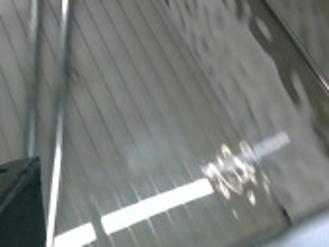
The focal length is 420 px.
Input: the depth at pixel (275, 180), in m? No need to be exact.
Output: about 0.23m
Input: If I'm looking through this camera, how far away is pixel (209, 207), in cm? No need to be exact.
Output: about 22cm
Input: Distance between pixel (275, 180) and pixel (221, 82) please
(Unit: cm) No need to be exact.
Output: about 7cm
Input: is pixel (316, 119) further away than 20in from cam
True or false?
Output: false
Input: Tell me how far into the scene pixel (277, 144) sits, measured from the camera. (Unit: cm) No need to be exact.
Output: about 24cm
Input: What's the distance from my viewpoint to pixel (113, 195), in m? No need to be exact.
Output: about 0.21m
